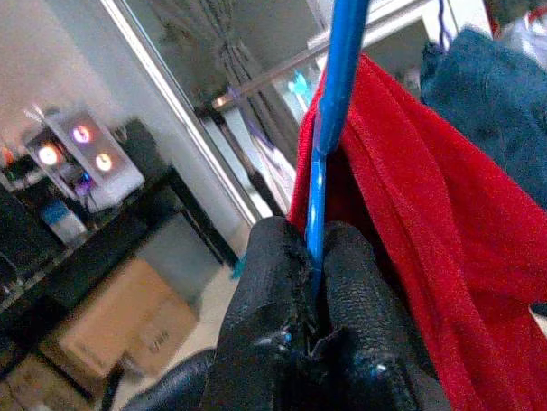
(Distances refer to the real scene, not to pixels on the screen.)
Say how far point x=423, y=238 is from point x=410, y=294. About 14 millimeters
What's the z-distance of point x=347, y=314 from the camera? About 62 millimeters
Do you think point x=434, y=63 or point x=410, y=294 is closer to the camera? Point x=410, y=294
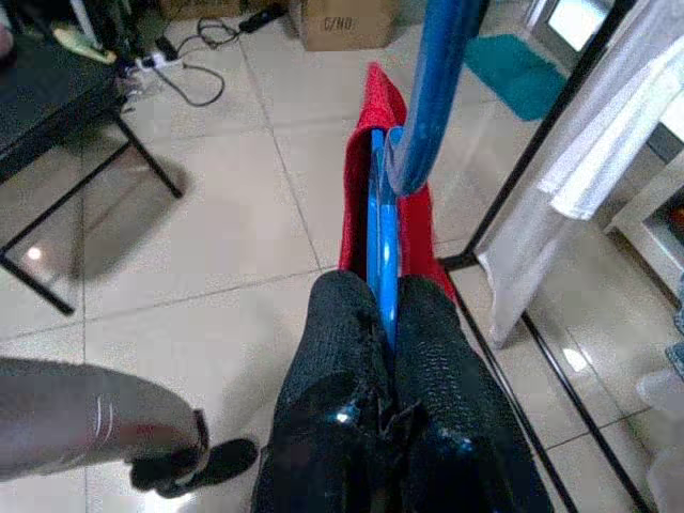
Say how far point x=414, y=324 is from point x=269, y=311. About 913 millimeters
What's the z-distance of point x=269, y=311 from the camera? About 963 millimeters
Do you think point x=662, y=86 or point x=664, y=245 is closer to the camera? Point x=662, y=86
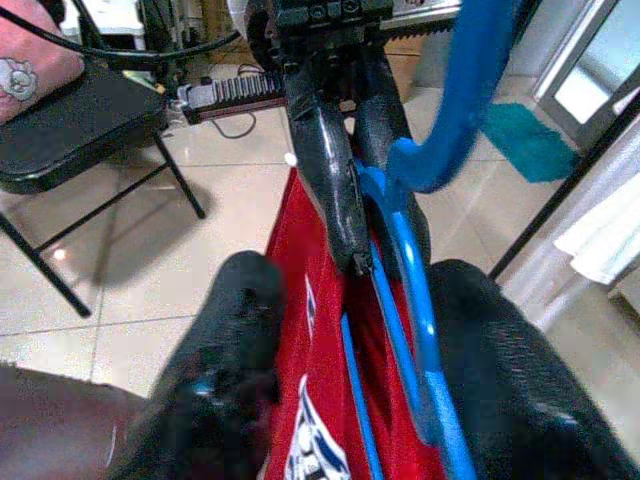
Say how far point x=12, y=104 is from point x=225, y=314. About 984 millimeters
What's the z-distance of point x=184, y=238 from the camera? About 1081 millimeters
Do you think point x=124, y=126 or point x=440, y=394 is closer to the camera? Point x=440, y=394
